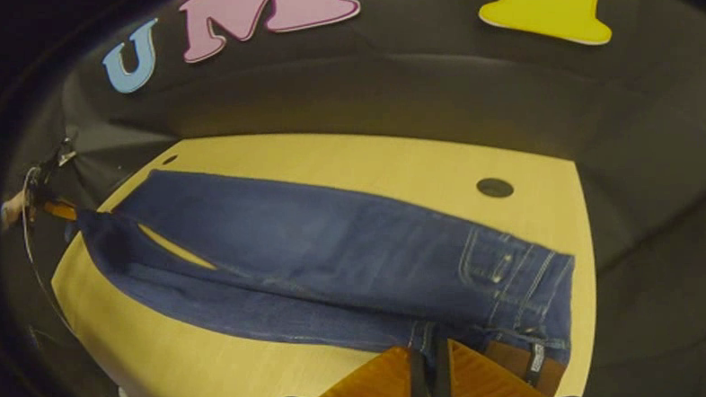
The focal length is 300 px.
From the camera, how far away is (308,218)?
34.1 cm

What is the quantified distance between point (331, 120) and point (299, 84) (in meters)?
0.10

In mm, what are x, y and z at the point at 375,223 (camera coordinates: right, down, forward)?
(25, 31, 318)

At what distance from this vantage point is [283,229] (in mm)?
335

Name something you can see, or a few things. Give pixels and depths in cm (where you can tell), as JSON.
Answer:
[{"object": "jeans", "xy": [318, 255], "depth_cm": 29.8}, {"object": "table", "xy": [211, 380]}]

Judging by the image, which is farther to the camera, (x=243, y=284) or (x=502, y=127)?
(x=502, y=127)

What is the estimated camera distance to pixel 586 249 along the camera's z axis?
250 mm

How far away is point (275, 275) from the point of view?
28.4 cm

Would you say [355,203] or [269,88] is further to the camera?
[269,88]

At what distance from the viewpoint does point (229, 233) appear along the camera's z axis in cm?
34.9

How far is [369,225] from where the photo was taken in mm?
316

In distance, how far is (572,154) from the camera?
34.7 centimetres

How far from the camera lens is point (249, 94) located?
19.99 inches

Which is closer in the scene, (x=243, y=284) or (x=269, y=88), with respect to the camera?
(x=243, y=284)

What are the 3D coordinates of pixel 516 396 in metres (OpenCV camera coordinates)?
(0.052, 0.078, 0.064)

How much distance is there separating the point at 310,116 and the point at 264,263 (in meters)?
0.33

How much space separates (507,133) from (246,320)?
1.451 ft

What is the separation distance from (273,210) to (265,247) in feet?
0.21
